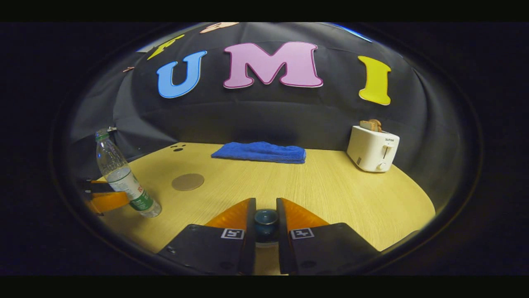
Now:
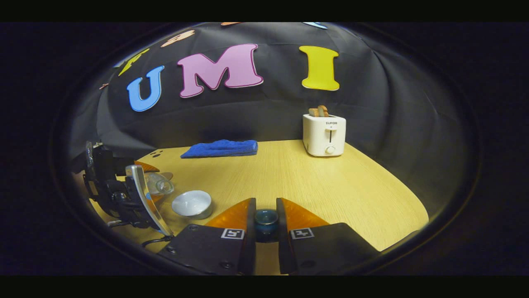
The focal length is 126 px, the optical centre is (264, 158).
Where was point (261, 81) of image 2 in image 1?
[321, 84]
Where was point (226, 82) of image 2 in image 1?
[282, 79]
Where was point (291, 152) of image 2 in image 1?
[341, 164]
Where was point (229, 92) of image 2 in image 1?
[283, 90]
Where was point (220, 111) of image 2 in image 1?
[268, 109]
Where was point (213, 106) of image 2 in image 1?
[260, 102]
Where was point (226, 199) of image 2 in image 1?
hidden
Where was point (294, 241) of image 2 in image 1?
on the gripper
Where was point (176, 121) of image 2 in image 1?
[208, 112]
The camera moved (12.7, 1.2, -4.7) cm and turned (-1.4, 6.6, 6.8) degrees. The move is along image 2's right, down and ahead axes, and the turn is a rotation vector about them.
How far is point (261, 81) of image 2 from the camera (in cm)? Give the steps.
Same point in image 1: (321, 84)
Lens distortion: too large to triangulate
Depth ~ 38.7 cm
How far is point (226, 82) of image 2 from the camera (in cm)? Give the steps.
Same point in image 1: (282, 79)
Lens distortion: too large to triangulate
Depth ~ 38.0 cm
